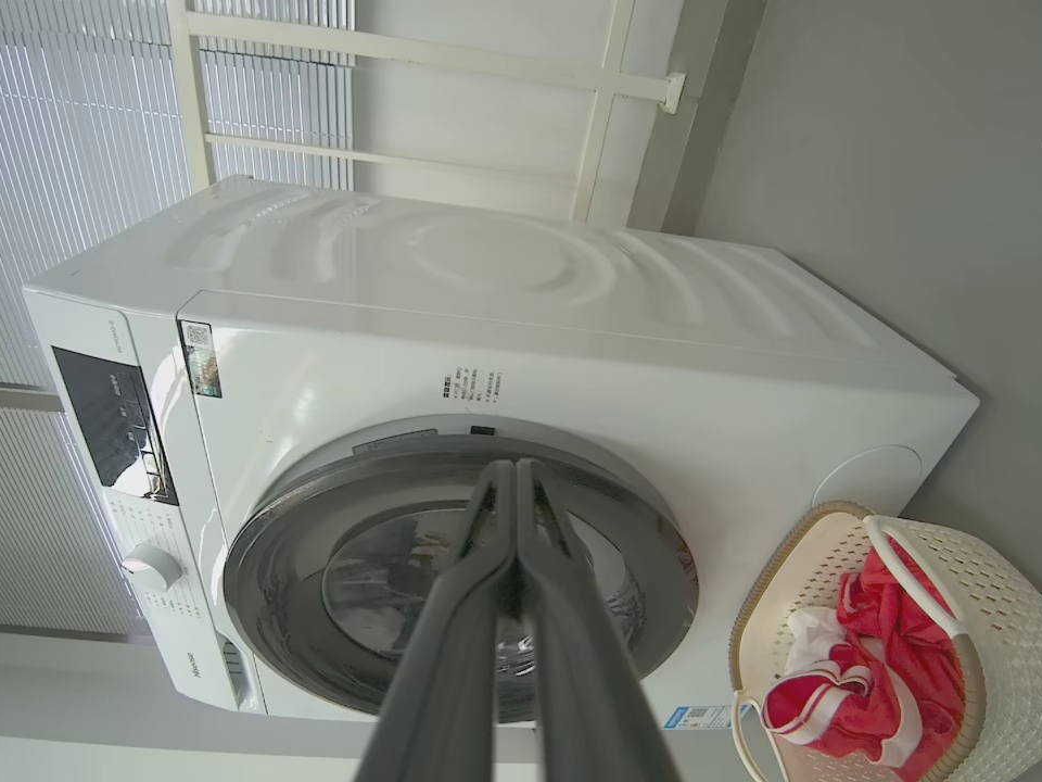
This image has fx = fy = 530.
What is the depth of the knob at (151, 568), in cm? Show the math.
True size: about 5.6 cm
Endpoints: (132, 549), (170, 587)
Size in the image = sqrt((170 - 132)^2 + (587 - 549)^2) = 54 px
Depth = focal length * true size / size in the image = 530 * 5.6 / 54 = 55.0 cm
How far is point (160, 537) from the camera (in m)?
0.55
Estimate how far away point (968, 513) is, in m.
0.47
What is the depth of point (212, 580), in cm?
57.7
